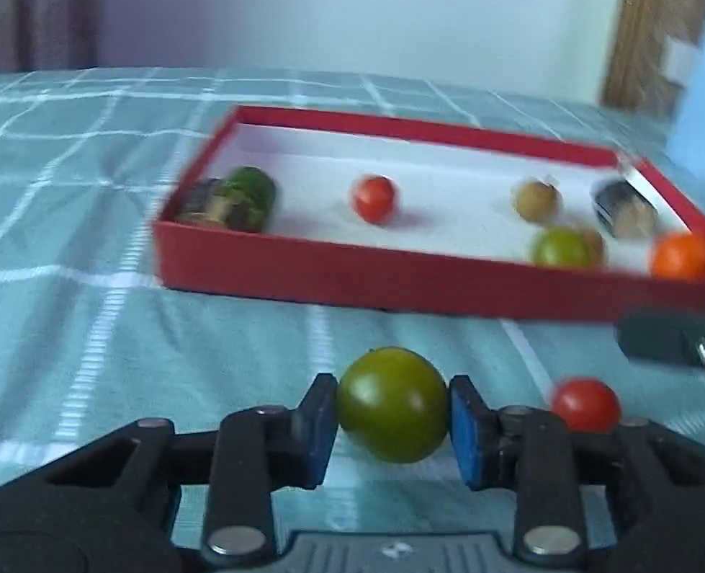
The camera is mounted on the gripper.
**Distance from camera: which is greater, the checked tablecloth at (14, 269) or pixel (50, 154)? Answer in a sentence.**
In terms of distance to the camera, between the checked tablecloth at (14, 269) and pixel (50, 154) the larger belongs to pixel (50, 154).

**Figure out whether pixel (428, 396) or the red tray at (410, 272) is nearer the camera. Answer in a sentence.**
Between the red tray at (410, 272) and pixel (428, 396), the one that comes first in depth is pixel (428, 396).

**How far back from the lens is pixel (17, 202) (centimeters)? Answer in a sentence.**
Pixel (17, 202) sits 28.3 cm from the camera.

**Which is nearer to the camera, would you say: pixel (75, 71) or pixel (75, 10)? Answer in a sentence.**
Measured from the camera, the closer of pixel (75, 71) and pixel (75, 10) is pixel (75, 71).

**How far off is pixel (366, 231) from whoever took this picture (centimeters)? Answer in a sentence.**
Pixel (366, 231) lies at roughly 29.5 cm from the camera.

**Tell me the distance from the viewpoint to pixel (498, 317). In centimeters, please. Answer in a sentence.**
In this image, the depth of pixel (498, 317) is roughly 23.7 cm.

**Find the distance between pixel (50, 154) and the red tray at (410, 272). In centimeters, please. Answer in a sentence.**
Going straight from pixel (50, 154) to the red tray at (410, 272) covers 29.5 cm.

